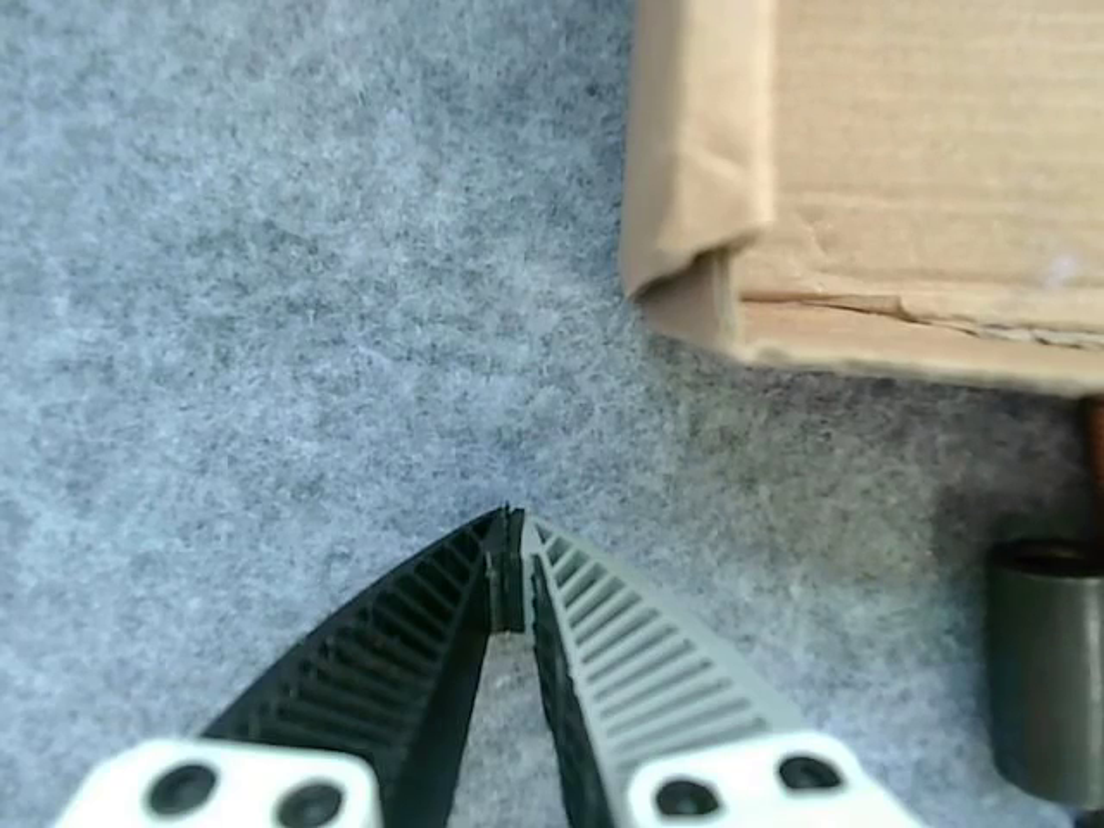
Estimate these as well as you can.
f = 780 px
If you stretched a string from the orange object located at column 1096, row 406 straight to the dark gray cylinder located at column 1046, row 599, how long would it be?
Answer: 1.2 inches
